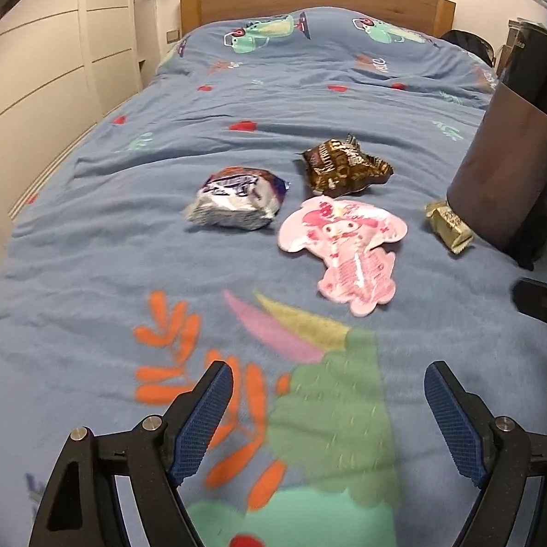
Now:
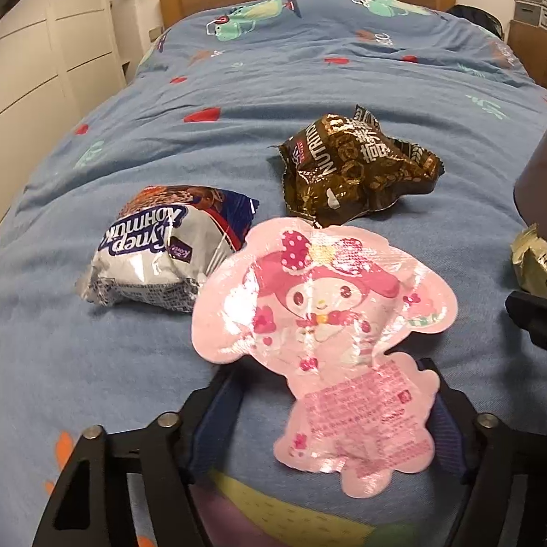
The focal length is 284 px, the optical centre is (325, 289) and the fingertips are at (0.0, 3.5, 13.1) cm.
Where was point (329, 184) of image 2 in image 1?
[330, 176]
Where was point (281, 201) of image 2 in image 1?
[304, 183]
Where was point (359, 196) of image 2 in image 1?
[345, 183]
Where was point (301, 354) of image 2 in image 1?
[330, 251]
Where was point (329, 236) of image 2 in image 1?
[341, 203]
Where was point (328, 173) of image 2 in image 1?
[330, 170]
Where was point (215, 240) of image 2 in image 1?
[271, 196]
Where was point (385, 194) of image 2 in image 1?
[359, 183]
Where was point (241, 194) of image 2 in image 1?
[279, 178]
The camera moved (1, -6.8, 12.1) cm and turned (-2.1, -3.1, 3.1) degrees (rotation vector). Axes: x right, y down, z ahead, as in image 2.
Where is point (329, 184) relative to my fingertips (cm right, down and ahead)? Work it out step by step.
Same point in image 1: (330, 176)
Lens distortion: too large to triangulate
Depth ≈ 13.9 cm
Right of the camera ≈ 0.2 cm
Down from the camera ≈ -5.4 cm
From the fingertips = (right, down, depth) − fingertips = (0.2, -5.4, 13.9) − (0.0, 3.5, 13.1) = (0.2, -8.9, 0.8) cm
Between the fingers? no
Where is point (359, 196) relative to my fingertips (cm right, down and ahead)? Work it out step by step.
Same point in image 1: (345, 183)
Lens distortion: too large to triangulate
Depth ≈ 14.2 cm
Right of the camera ≈ 1.8 cm
Down from the camera ≈ -4.8 cm
From the fingertips = (right, down, depth) − fingertips = (1.8, -4.8, 14.2) − (0.0, 3.5, 13.1) = (1.8, -8.3, 1.1) cm
Between the fingers? no
